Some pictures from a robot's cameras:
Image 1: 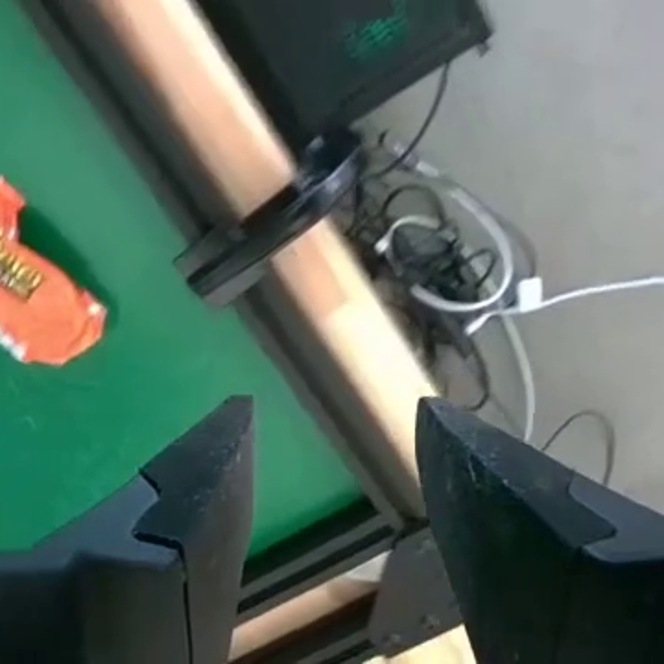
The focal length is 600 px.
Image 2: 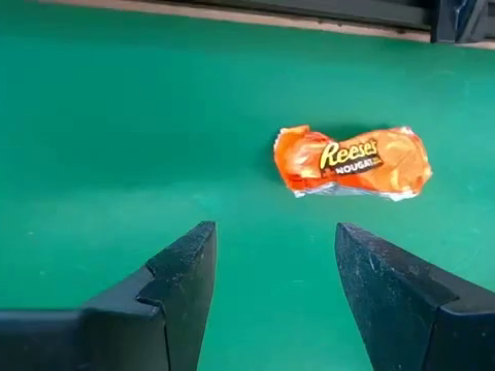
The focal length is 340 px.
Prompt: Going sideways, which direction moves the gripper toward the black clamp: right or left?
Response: Right.

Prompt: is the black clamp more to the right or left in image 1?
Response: Left.

